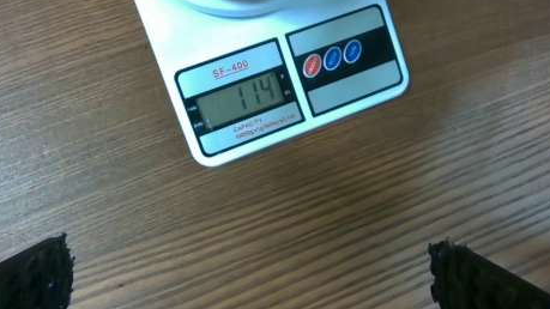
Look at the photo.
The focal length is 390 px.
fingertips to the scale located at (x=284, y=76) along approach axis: 16 cm
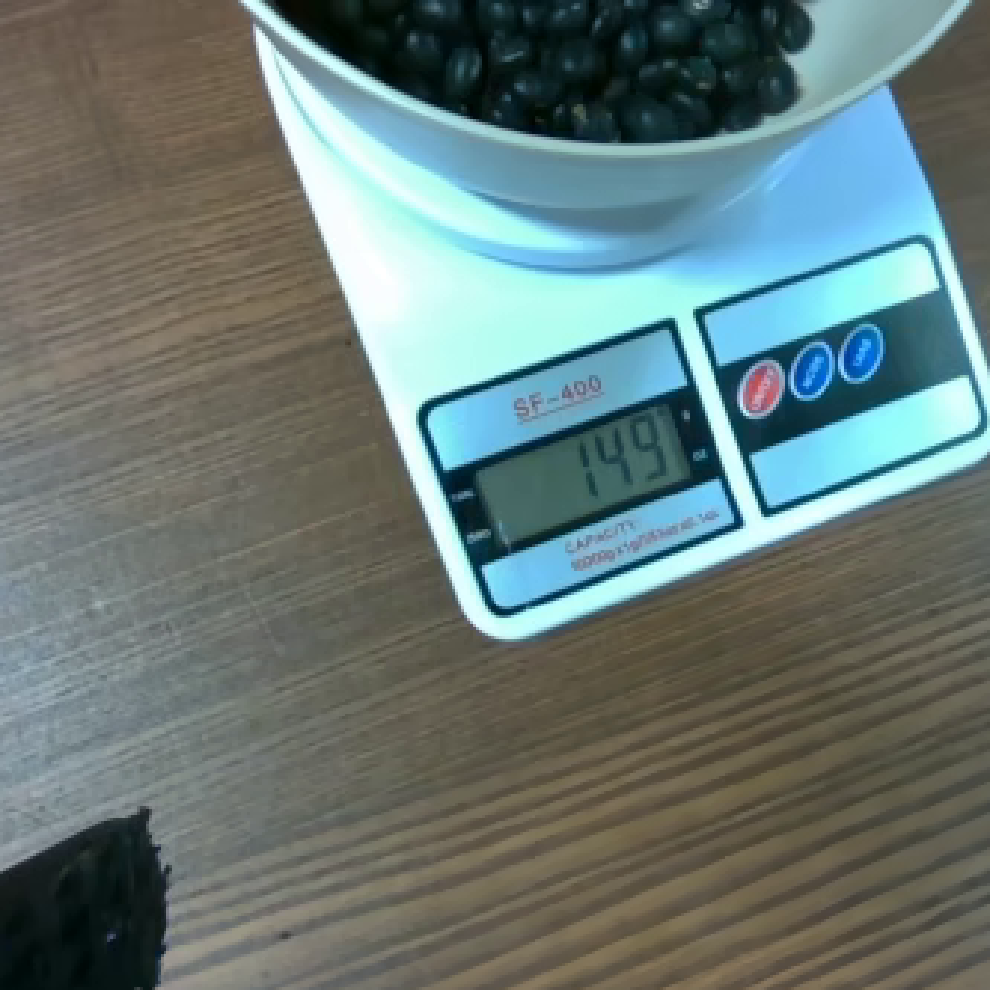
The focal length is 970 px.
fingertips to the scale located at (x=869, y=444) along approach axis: 17 cm
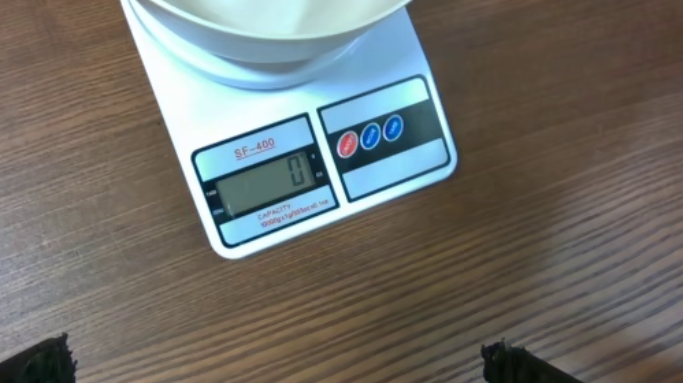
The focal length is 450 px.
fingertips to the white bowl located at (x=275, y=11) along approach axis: 19 cm
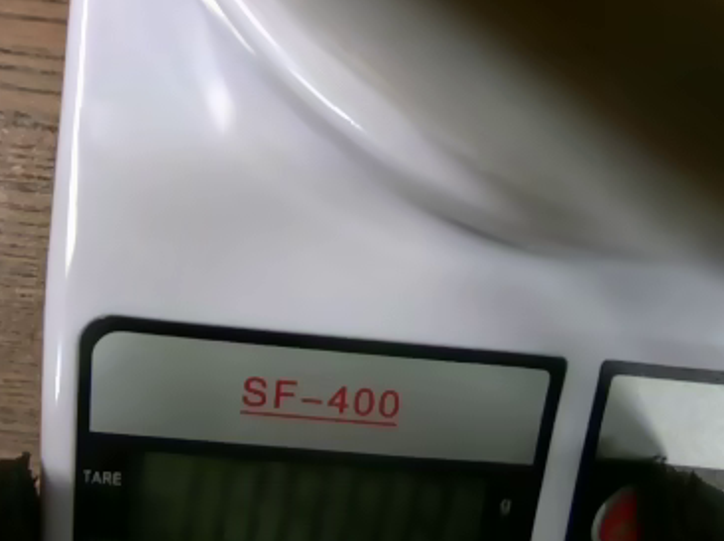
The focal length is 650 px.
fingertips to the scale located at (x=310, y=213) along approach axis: 1 cm
